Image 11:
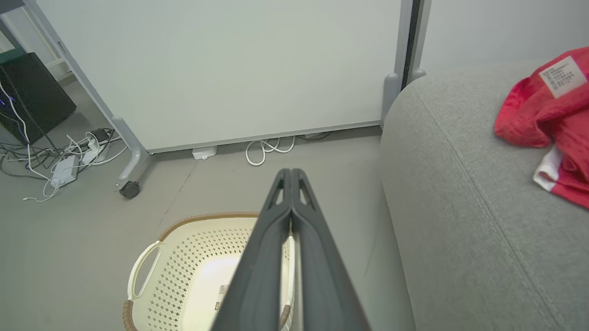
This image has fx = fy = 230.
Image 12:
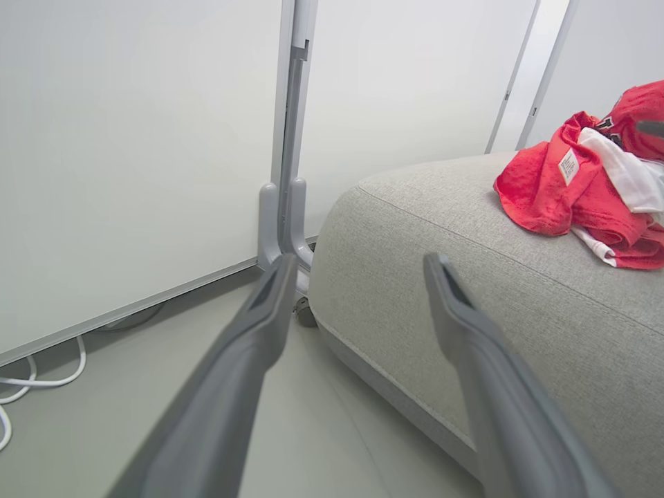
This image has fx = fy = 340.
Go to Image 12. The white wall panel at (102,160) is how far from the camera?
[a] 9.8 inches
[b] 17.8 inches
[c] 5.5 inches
[b] 17.8 inches
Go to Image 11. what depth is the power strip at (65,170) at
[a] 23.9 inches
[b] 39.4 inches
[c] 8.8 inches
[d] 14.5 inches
[b] 39.4 inches
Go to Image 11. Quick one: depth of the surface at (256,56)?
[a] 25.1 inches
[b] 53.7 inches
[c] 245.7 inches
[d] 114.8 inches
[a] 25.1 inches
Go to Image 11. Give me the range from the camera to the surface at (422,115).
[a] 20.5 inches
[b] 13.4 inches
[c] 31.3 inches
[b] 13.4 inches
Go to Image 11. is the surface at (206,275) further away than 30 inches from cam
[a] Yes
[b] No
[b] No
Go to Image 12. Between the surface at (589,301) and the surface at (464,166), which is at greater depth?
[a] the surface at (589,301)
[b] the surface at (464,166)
[b] the surface at (464,166)
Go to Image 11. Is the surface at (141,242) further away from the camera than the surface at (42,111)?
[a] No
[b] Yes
[a] No
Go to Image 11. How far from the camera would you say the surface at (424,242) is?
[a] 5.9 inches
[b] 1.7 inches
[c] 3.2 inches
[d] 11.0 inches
[d] 11.0 inches
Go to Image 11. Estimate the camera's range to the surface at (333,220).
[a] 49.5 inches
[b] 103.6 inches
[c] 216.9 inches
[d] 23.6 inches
[d] 23.6 inches
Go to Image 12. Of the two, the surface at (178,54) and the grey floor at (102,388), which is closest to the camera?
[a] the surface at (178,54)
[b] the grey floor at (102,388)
[a] the surface at (178,54)
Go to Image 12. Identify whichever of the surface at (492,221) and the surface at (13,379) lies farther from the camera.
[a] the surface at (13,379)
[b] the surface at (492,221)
[a] the surface at (13,379)
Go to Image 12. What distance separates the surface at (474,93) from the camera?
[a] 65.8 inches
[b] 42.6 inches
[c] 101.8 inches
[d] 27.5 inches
[b] 42.6 inches
